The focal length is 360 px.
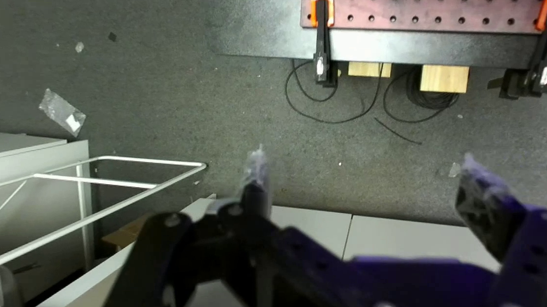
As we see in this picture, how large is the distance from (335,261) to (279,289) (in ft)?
0.067

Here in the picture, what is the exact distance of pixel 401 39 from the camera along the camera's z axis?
1.669 feet

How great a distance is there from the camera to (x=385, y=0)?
19.76 inches

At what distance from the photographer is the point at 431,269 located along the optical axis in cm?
9.2

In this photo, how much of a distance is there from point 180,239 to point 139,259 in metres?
0.012

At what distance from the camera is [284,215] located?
5.881 feet

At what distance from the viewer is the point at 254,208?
12.4 centimetres

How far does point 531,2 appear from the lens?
0.450 metres

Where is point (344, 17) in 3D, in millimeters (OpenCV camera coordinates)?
(104, -200, 521)

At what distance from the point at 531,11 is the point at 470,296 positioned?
0.518m

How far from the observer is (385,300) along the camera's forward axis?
0.071m

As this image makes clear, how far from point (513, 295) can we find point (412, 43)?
1.628 feet

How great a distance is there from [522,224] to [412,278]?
47 millimetres

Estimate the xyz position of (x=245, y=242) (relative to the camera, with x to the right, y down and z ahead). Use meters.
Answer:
(-0.008, 0.025, 0.101)

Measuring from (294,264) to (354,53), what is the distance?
49.5cm

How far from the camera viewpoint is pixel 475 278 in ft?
0.291

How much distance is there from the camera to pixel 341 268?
0.084 m

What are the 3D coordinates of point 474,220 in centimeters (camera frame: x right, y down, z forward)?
(8.1, 2.7, 14.2)
